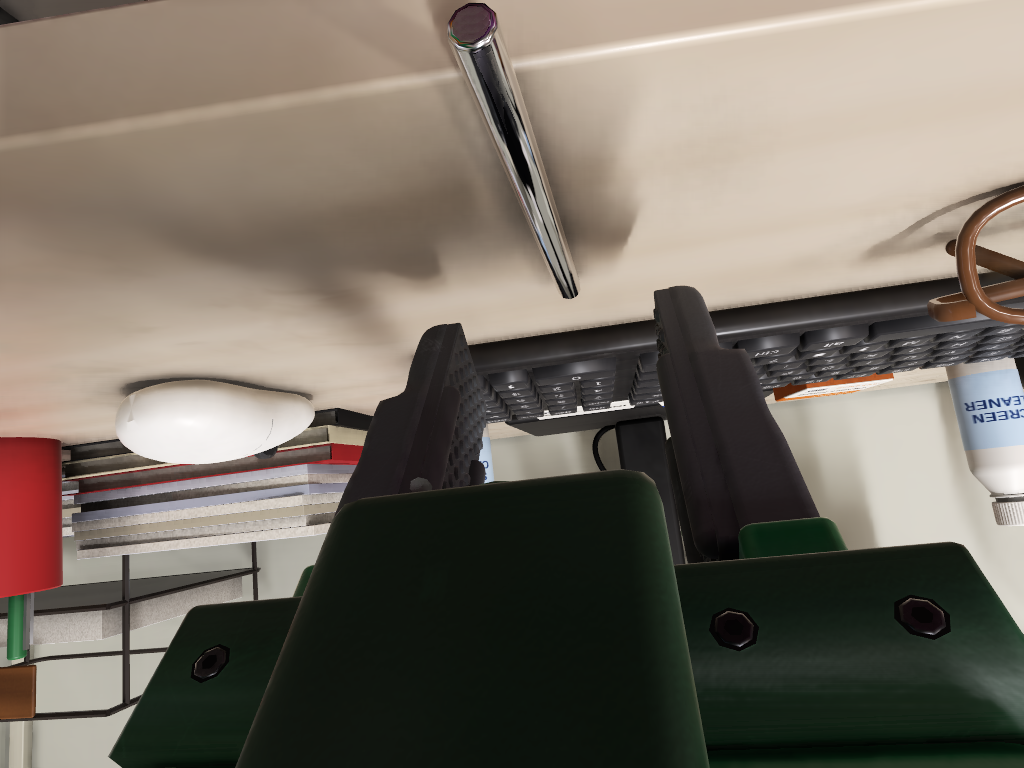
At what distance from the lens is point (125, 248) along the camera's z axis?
156 millimetres

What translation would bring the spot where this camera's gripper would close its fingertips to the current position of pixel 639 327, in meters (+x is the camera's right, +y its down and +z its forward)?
(0.045, -0.018, 0.126)

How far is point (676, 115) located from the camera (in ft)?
0.411

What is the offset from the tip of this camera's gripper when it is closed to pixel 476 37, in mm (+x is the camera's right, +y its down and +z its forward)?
(-18, -42, -69)

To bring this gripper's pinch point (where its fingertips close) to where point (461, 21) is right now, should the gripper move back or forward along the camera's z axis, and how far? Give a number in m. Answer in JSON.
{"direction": "back", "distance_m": 0.068}

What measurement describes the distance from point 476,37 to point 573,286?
11.8 cm

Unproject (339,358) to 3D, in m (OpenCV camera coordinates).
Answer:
(-0.082, -0.012, 0.294)

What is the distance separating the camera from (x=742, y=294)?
26.2cm

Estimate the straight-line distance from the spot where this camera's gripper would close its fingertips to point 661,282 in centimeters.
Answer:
9.2

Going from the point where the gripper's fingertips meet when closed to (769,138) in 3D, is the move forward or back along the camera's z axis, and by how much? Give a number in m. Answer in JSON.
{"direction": "back", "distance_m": 0.019}

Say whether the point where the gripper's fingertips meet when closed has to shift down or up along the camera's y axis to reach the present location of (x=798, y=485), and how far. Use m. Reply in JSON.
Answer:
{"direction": "down", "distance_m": 0.023}

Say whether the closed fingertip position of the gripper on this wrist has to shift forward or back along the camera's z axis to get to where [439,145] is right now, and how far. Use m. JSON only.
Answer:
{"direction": "back", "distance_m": 0.031}

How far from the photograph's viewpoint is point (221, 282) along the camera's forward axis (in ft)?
0.608

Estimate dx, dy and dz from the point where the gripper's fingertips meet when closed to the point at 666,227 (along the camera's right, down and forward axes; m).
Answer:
(0.032, -0.038, 0.024)

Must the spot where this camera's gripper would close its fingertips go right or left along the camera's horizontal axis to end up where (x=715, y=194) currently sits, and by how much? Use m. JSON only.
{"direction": "right", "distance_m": 0.041}

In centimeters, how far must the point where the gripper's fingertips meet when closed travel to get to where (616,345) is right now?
13.1

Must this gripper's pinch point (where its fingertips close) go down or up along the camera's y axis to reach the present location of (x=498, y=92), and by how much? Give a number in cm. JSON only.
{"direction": "up", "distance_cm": 3.9}

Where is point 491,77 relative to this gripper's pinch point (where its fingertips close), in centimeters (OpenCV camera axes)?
(-1.6, -4.0, -6.2)
